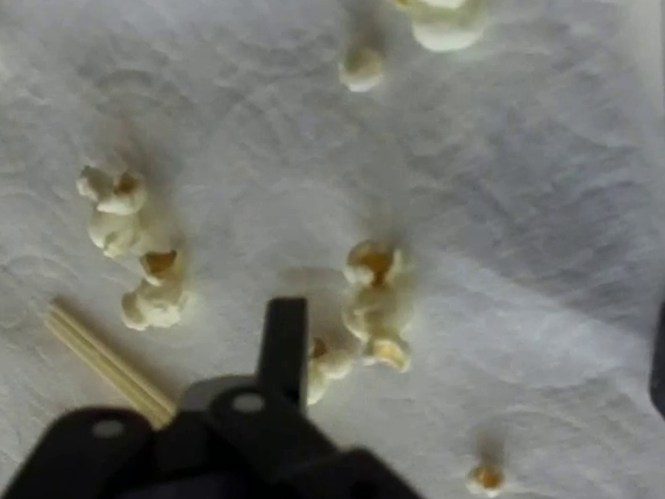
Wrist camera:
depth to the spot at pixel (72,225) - 248 millimeters.
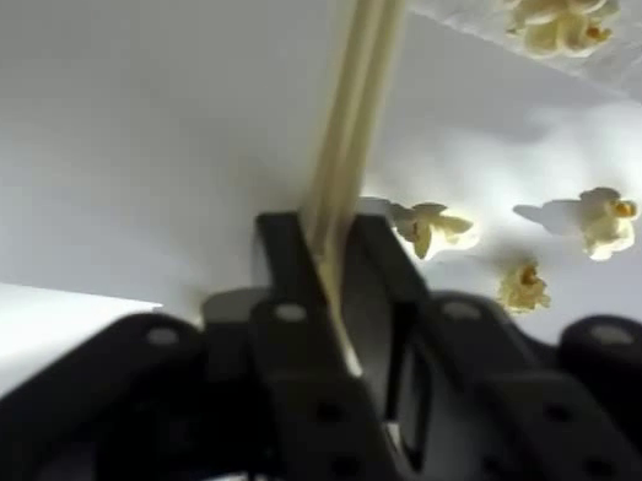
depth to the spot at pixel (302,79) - 306 millimeters.
